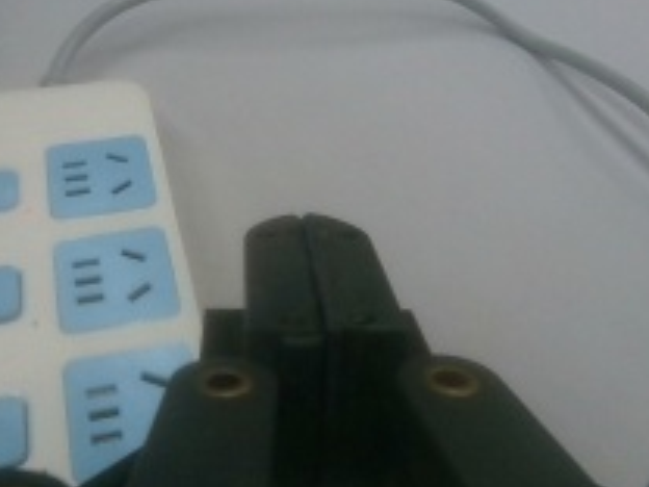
Operator: Given the white power strip at column 48, row 304 and the point at column 382, row 288, return the one farther from the camera.
Robot: white power strip at column 48, row 304
Operator: Between the point at column 507, row 404 and the white power strip at column 48, row 304, what's the distance in inches? Number only.
Robot: 5.9
Operator: Compute the depth of the point at column 313, row 167 in camera coordinates. (in inches) Number only.
Robot: 10.9
Operator: Find the distance between the point at column 507, row 404 and the camera. (in inches) Number only.
Robot: 2.8
Operator: How far does the point at column 600, row 373 lie from the point of view of this shot in inches? Number only.
Robot: 9.5
